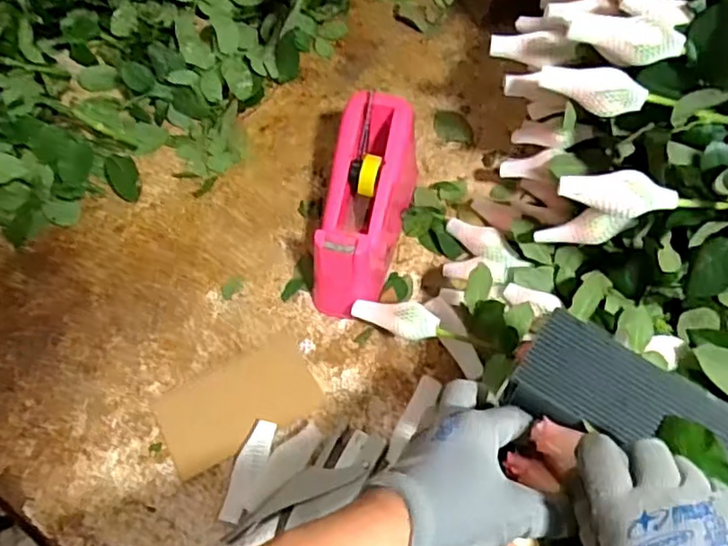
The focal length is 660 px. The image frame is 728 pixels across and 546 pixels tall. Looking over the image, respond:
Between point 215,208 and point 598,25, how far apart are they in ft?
1.374

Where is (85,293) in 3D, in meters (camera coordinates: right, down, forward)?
(-0.274, 0.020, 0.658)

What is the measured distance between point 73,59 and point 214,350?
42.8 centimetres

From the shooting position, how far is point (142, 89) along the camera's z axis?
0.731 metres

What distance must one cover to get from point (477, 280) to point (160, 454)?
1.031ft

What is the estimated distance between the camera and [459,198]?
700 mm

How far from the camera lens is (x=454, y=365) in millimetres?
623

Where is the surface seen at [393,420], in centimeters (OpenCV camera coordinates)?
(2.7, 13.3, 59.2)

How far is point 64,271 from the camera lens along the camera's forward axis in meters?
0.671

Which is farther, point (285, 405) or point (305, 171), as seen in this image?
point (305, 171)

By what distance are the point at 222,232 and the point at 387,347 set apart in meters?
0.216

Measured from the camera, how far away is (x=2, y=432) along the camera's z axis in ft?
1.926

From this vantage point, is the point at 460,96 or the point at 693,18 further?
the point at 460,96

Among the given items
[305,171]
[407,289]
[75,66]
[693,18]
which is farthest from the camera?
[75,66]

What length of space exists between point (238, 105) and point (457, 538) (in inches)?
22.04

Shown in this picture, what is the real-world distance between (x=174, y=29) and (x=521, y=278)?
510mm

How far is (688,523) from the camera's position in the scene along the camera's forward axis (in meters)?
0.308

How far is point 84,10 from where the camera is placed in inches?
32.62

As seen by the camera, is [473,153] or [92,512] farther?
[473,153]

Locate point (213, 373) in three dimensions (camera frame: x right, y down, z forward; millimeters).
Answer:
(-141, 94, 620)

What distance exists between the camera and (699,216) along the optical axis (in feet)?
1.545

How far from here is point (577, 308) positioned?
556mm

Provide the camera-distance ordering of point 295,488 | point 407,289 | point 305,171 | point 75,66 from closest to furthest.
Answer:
point 295,488 < point 407,289 < point 305,171 < point 75,66
